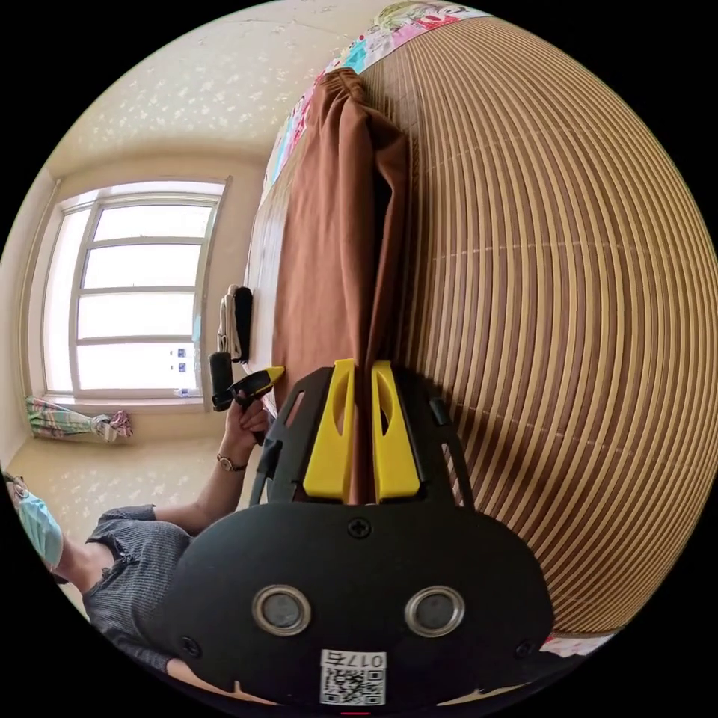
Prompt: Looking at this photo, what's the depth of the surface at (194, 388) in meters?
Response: 1.4 m.

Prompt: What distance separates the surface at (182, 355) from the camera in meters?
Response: 1.3 m.

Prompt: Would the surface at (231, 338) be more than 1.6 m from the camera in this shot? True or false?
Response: False.

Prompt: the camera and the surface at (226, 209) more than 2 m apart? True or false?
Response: False.

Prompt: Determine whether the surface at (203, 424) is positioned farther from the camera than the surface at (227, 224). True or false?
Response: True.

